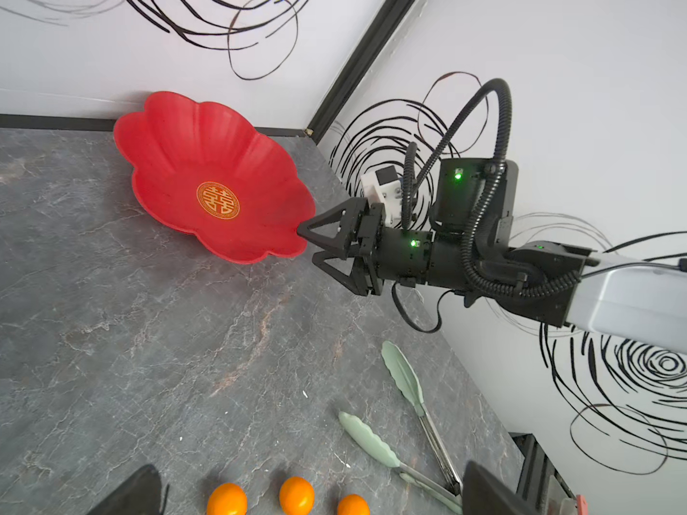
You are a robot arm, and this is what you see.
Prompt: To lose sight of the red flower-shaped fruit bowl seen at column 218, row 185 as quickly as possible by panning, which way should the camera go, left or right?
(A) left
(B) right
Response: (B)

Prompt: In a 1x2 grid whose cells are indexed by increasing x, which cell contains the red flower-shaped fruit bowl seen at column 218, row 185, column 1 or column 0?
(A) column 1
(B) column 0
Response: (B)

